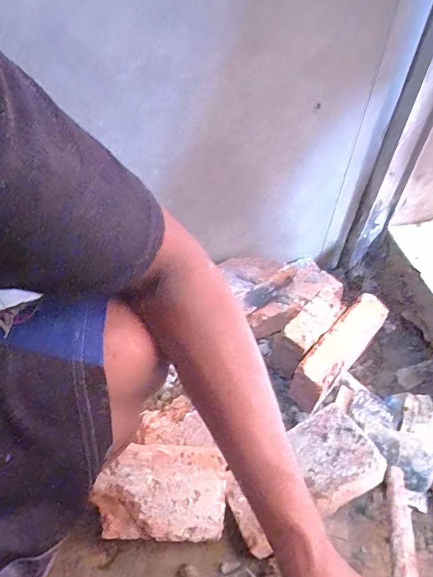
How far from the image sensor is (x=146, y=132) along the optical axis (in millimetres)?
636

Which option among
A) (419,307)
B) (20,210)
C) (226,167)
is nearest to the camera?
(20,210)

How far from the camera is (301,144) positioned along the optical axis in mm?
651

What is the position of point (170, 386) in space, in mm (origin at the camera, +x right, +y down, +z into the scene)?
(-74, 158, 690)

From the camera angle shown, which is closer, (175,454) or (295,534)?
(295,534)

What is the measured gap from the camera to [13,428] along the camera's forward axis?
11.97 inches

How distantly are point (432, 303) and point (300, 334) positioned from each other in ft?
0.811

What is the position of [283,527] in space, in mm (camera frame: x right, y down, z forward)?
(44, 159, 284)

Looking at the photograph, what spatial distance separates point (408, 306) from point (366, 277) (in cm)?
10.7

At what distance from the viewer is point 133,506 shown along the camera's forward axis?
507 millimetres

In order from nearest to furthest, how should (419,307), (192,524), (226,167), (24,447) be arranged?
(24,447)
(192,524)
(226,167)
(419,307)

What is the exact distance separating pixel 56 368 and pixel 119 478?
260 mm

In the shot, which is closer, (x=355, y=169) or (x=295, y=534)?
(x=295, y=534)

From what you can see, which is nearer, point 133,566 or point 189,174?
point 133,566

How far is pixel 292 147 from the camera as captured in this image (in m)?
0.647

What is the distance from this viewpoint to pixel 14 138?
7.92 inches

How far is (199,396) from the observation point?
319 millimetres

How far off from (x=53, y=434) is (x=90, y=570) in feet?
1.062

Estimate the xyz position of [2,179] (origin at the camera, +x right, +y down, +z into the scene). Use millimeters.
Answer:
(-103, -53, 207)

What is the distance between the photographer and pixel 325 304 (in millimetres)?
690

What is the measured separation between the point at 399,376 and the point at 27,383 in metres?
0.603

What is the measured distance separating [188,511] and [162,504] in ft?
0.108

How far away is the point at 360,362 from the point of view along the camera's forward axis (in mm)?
744
